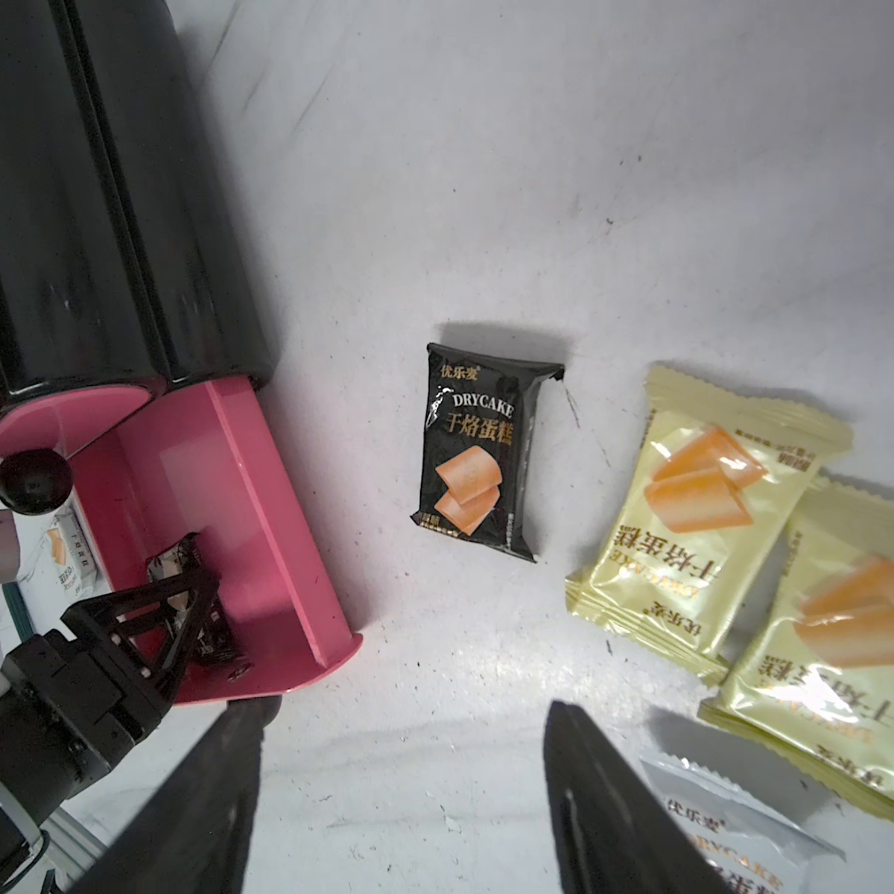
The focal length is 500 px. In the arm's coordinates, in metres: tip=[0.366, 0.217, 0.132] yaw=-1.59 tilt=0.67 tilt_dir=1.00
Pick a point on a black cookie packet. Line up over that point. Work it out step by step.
Black cookie packet: at (483, 389)
Going straight down, the gripper lands at: (582, 557)
Error right in the picture: about -0.033 m
Error up in the picture: about 0.058 m
Picture right, in the arm's axes = (cos(yaw), sin(yaw)) = (cos(-1.59), sin(-1.59)) = (-0.019, -1.000)
Picture up, in the arm's axes = (-sin(yaw), cos(yaw)) = (1.000, -0.019)
Move = error right * picture right + error up * picture up = -0.033 * (-0.019, -1.000) + 0.058 * (1.000, -0.019) = (0.059, 0.032) m
Target = tip + move = (0.366, 0.217) + (0.059, 0.032) = (0.425, 0.249) m
Length of the move = sqrt(0.059^2 + 0.032^2) = 0.067 m
Already lined up (within 0.02 m)? 0.067 >= 0.02, so no
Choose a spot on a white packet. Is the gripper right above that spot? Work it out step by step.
White packet: at (757, 848)
Going straight down, the gripper lands at: (582, 557)
Error right in the picture: about 0.062 m
Error up in the picture: about -0.081 m
Picture right, in the arm's axes = (cos(yaw), sin(yaw)) = (cos(-1.59), sin(-1.59)) = (-0.019, -1.000)
Picture up, in the arm's axes = (-sin(yaw), cos(yaw)) = (1.000, -0.019)
Move = error right * picture right + error up * picture up = 0.062 * (-0.019, -1.000) + (-0.081) * (1.000, -0.019) = (-0.082, -0.060) m
Target = tip + move = (0.366, 0.217) + (-0.082, -0.060) = (0.284, 0.157) m
Length of the move = sqrt((-0.082)^2 + (-0.060)^2) = 0.102 m
Lined up (within 0.02 m)? 0.102 >= 0.02, so no
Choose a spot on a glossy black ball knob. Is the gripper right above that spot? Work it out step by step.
Glossy black ball knob: at (31, 476)
Going straight down, the gripper lands at: (582, 557)
Error right in the picture: about -0.224 m
Error up in the picture: about 0.020 m
Picture right, in the arm's axes = (cos(yaw), sin(yaw)) = (cos(-1.59), sin(-1.59)) = (-0.019, -1.000)
Picture up, in the arm's axes = (-sin(yaw), cos(yaw)) = (1.000, -0.019)
Move = error right * picture right + error up * picture up = -0.224 * (-0.019, -1.000) + 0.020 * (1.000, -0.019) = (0.024, 0.224) m
Target = tip + move = (0.366, 0.217) + (0.024, 0.224) = (0.390, 0.441) m
Length of the move = sqrt(0.024^2 + 0.224^2) = 0.225 m
Lined up (within 0.02 m)? 0.225 >= 0.02, so no
